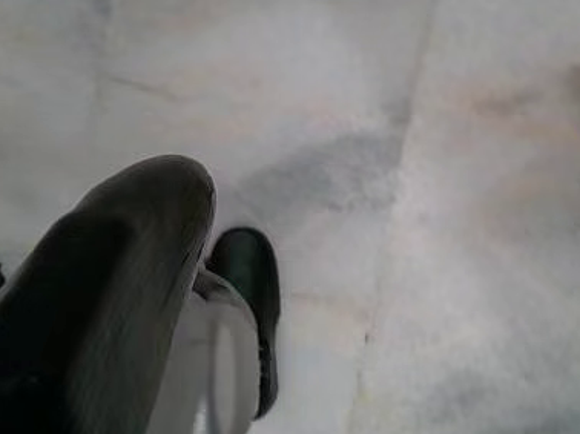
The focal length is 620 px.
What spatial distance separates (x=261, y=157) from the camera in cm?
65.5

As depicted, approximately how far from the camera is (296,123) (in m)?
0.651

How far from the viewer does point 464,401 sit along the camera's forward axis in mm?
664

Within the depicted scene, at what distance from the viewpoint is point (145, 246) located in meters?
0.076

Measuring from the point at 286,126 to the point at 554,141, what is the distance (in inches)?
11.23

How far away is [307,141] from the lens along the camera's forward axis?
65.3cm

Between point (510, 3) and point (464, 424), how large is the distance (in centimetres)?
44.9

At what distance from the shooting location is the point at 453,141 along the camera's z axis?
2.123 ft

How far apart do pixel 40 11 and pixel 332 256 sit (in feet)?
1.298

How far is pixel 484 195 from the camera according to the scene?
2.132 feet

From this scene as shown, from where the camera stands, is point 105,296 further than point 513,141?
No

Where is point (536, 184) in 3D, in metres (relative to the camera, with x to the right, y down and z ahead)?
(0.263, -0.034, 0.646)

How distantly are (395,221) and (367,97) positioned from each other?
0.441 feet

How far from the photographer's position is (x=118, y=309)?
68mm

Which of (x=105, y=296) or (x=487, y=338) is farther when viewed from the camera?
(x=487, y=338)

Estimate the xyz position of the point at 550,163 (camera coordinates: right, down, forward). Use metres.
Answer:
(0.277, -0.057, 0.643)

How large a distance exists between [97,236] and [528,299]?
25.63 inches

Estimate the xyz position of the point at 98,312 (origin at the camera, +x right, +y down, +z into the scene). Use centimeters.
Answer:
(-1.9, 0.9, 6.4)

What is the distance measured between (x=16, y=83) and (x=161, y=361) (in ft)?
2.130

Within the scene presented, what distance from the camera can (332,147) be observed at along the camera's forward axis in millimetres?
652

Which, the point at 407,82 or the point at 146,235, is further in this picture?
the point at 407,82
